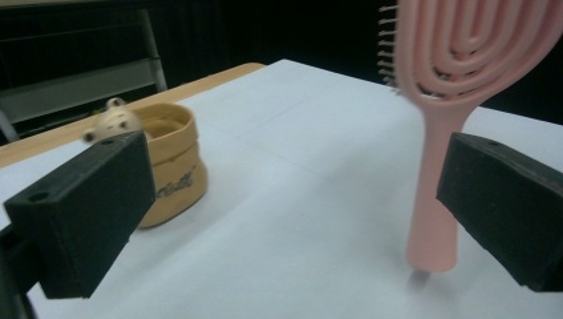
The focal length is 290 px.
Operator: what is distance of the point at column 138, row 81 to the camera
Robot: Approximately 1.671m.
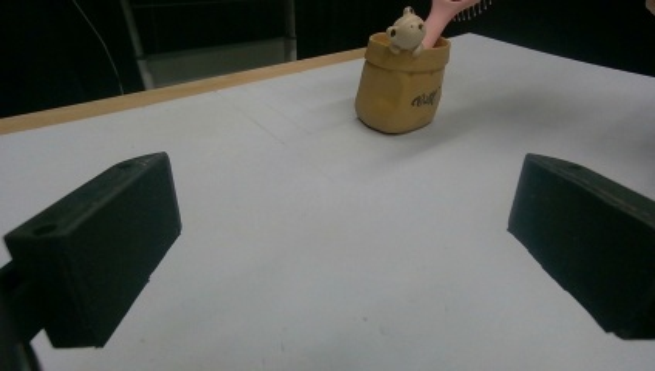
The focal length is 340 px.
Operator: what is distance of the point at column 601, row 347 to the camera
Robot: Approximately 0.156m.
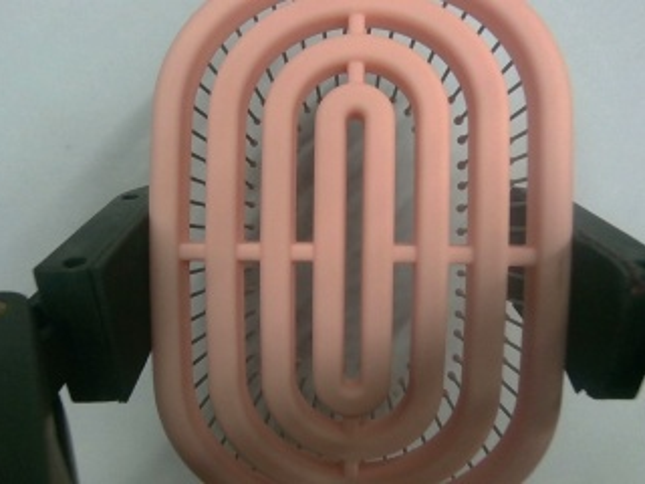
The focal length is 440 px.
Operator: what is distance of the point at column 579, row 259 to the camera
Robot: Approximately 0.079m.
